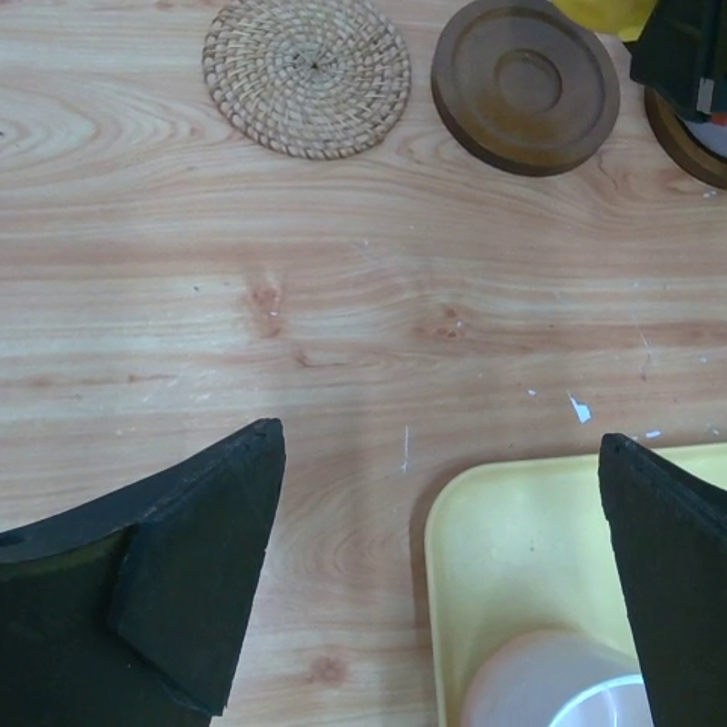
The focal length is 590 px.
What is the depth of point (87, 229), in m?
0.277
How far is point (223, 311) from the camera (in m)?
0.283
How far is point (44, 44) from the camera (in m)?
0.290
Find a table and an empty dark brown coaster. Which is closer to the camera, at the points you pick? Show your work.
Table: pixel (132, 303), depth ≈ 27.5 cm
Empty dark brown coaster: pixel (524, 103), depth ≈ 33.0 cm
Compare the depths: 27.5 < 33.0
Closer to the camera: table
